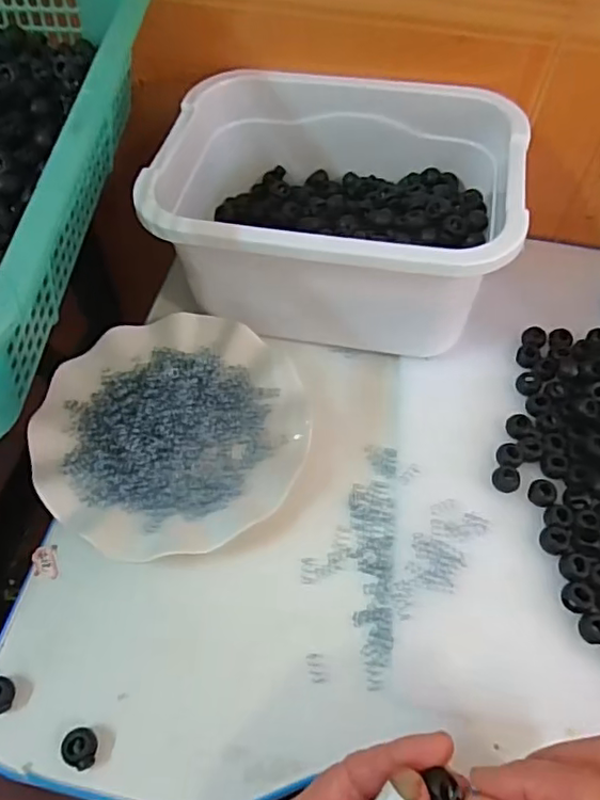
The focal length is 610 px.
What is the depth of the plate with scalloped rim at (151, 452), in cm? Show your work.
Opposite edges: (26, 436), (310, 436)
Actual size ≈ 19.6 cm
Size in pixels = 310 − 26 = 284 px
Depth = focal length × actual size / size in pixels = 610 × 19.6 / 284 = 42.1 cm
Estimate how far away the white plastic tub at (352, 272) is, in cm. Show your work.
Opposite edges: (135, 213), (528, 213)
Actual size ≈ 29.5 cm
Size in pixels = 528 − 135 = 393 px
Depth = focal length × actual size / size in pixels = 610 × 29.5 / 393 = 45.8 cm
